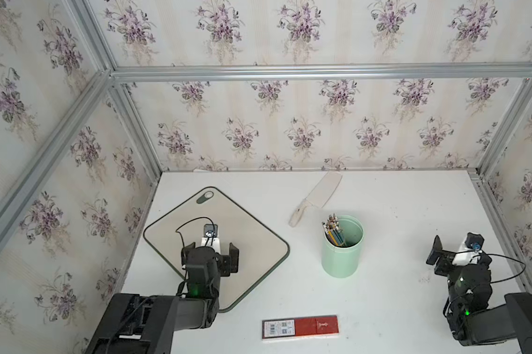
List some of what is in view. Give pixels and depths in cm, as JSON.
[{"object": "white speckled cleaver knife", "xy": [319, 196], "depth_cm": 116.2}, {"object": "beige green-rimmed cutting board", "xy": [260, 251], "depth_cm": 100.7}, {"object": "mint green pencil cup", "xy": [338, 261], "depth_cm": 88.8}, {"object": "red flat box", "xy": [273, 328], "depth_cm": 86.0}, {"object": "coloured pencils bundle", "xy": [336, 235], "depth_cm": 86.2}]
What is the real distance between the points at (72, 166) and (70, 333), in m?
0.41
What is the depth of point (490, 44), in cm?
93.5
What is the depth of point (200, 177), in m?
1.23
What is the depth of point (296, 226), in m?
1.07
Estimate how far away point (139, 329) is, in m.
0.51
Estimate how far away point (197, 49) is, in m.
0.94
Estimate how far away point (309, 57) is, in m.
0.97
